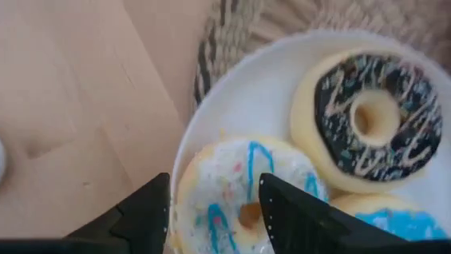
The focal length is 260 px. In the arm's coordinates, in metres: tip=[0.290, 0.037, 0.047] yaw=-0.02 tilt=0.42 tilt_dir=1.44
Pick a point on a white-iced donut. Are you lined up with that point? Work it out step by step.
White-iced donut: at (223, 239)
Where the gripper would land: (218, 184)
Offset right in the picture ≈ 0.001 m
Offset up in the picture ≈ -0.025 m
Picture right, in the arm's axes = (cos(yaw), sin(yaw)) = (cos(-0.02), sin(-0.02)) = (1.000, -0.020)
Picture up, in the arm's axes = (-sin(yaw), cos(yaw)) = (0.020, 1.000)
Move = offset right × picture right + offset up × picture up = 0.001 × (1.000, -0.020) + (-0.025) × (0.020, 1.000) = (0.001, -0.025) m
Target = tip + move = (0.290, 0.037) + (0.001, -0.025) = (0.291, 0.012) m
Distance to move = √(0.001² + (-0.025)²) = 0.025 m
Lined up (within 0.02 m)? 0.025 ≥ 0.02, so no
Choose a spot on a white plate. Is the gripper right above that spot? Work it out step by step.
White plate: at (244, 109)
Where the gripper would land: (218, 184)
Offset right in the picture ≈ 0.019 m
Offset up in the picture ≈ 0.039 m
Picture right, in the arm's axes = (cos(yaw), sin(yaw)) = (cos(-0.02), sin(-0.02)) = (1.000, -0.020)
Picture up, in the arm's axes = (-sin(yaw), cos(yaw)) = (0.020, 1.000)
Move = offset right × picture right + offset up × picture up = 0.019 × (1.000, -0.020) + 0.039 × (0.020, 1.000) = (0.020, 0.039) m
Target = tip + move = (0.290, 0.037) + (0.020, 0.039) = (0.310, 0.076) m
Distance to move = √(0.020² + 0.039²) = 0.044 m
Lined up (within 0.02 m)? 0.044 ≥ 0.02, so no
